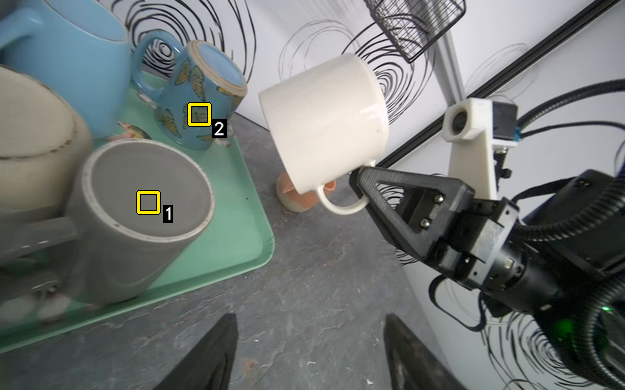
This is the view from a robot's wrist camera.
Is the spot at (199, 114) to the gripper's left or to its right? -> left
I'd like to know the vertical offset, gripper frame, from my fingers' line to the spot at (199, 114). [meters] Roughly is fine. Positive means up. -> +0.05
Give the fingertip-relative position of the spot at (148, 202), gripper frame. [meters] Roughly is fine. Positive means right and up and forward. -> (-0.10, +0.02, +0.06)
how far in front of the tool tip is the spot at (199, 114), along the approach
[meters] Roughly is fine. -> 0.25
